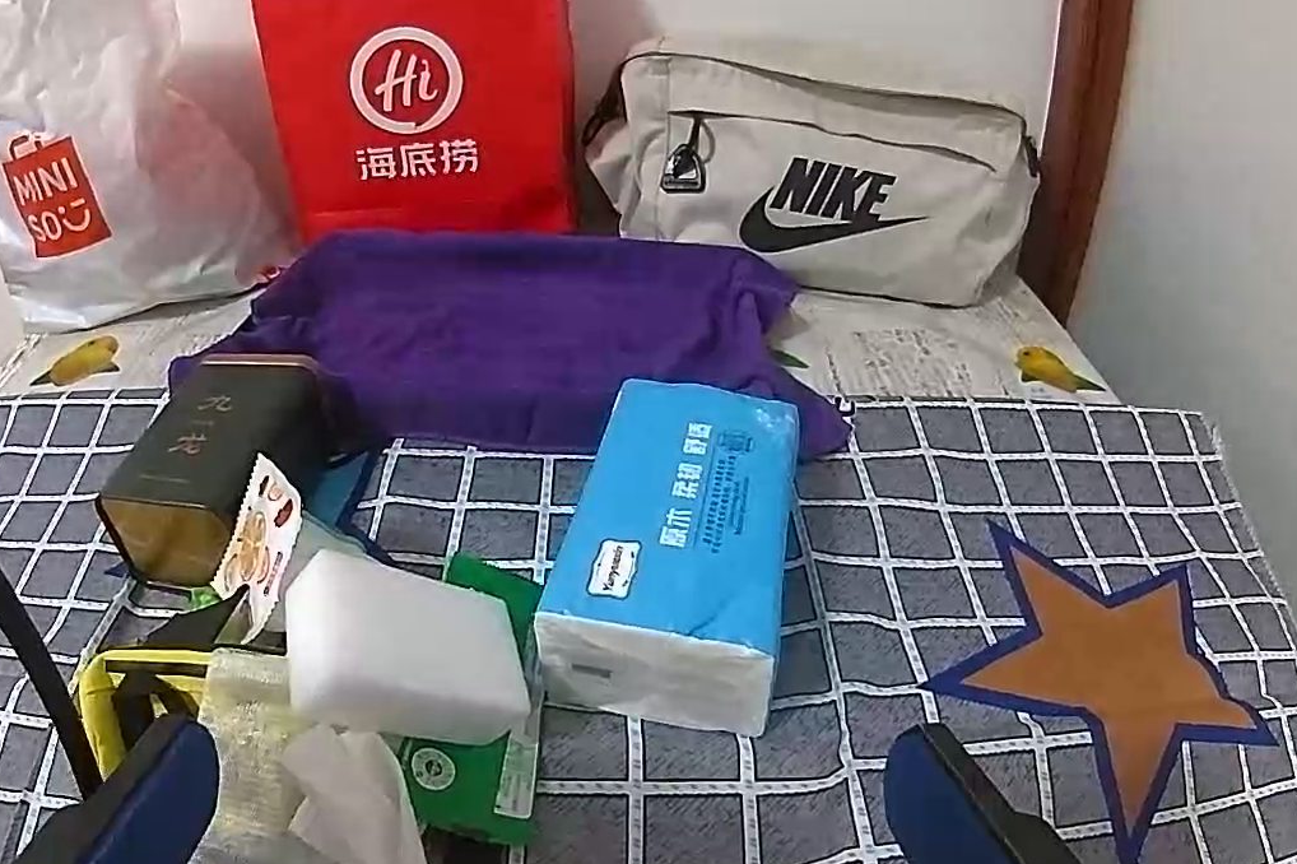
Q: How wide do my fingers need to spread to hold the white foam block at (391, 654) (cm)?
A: 6 cm.
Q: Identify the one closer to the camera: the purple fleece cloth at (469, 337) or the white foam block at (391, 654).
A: The white foam block.
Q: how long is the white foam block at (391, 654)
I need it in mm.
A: 85 mm.
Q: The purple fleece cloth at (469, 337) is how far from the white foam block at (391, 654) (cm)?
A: 32 cm.
